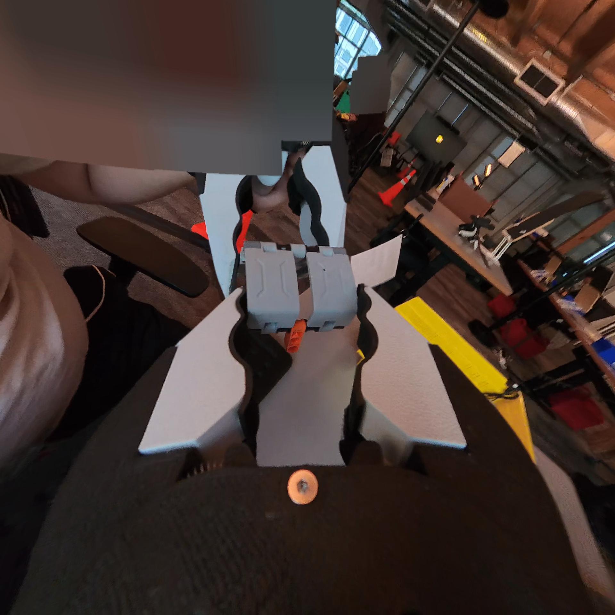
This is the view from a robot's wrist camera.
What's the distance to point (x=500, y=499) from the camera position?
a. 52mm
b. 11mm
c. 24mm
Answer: a.
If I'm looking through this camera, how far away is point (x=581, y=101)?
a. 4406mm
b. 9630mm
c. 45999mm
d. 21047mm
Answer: a.
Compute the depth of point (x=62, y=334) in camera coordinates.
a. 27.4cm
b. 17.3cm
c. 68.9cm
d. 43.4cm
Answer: a.
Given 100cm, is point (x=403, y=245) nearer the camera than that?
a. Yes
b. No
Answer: b.
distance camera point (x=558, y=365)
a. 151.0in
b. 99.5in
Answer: a.
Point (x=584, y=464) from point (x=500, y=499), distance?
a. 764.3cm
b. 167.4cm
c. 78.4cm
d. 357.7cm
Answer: d.
